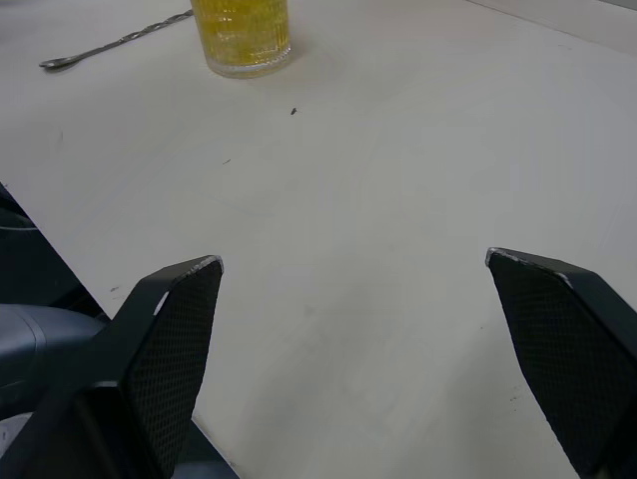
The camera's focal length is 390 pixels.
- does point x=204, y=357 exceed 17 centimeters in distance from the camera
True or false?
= False
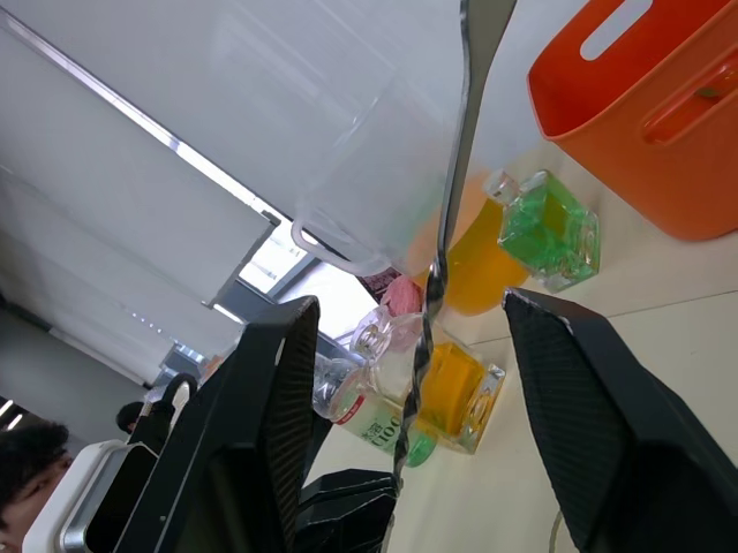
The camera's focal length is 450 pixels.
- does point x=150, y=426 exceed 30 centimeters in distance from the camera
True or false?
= False
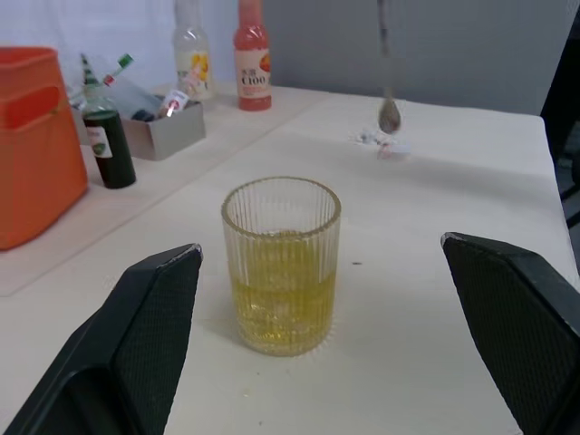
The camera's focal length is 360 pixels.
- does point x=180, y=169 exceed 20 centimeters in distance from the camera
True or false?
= True
